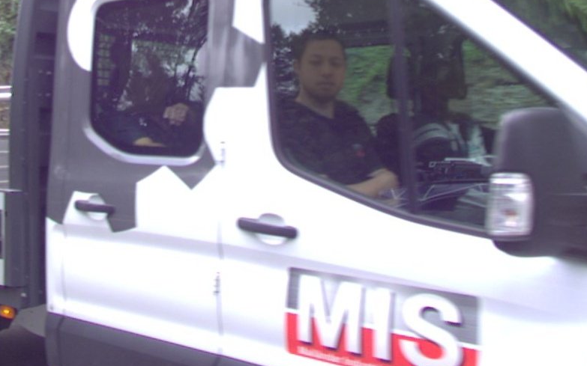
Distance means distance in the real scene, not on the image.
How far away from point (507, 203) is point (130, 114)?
53.8 inches

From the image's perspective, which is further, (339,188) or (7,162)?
(7,162)

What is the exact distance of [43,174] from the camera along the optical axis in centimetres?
306

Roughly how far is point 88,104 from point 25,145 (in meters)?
0.41

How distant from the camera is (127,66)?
2817 mm

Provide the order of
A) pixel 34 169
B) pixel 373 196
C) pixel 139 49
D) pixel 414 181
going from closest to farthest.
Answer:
pixel 373 196
pixel 414 181
pixel 139 49
pixel 34 169

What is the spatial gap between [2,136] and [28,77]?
29cm

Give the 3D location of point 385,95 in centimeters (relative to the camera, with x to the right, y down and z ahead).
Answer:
(48, -46, 411)

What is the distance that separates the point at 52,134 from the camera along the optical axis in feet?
10.9

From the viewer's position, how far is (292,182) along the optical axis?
2.51 metres

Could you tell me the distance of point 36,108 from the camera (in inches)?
130

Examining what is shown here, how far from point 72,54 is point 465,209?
5.41 feet

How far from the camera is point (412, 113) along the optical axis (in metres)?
4.09

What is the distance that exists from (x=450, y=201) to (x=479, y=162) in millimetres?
1053

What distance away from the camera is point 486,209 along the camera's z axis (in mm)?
2547

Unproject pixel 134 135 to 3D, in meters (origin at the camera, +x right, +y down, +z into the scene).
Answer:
(-0.62, -0.18, 2.86)

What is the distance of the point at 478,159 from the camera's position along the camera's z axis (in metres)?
3.81

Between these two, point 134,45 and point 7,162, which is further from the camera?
point 7,162

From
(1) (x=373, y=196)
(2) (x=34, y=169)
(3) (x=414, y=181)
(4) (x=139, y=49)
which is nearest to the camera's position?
(1) (x=373, y=196)

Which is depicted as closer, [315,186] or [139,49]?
[315,186]

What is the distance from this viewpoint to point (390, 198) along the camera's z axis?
241cm

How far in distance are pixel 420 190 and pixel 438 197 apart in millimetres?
62

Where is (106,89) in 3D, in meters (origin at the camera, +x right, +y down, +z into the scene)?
(-0.78, -0.38, 3.03)
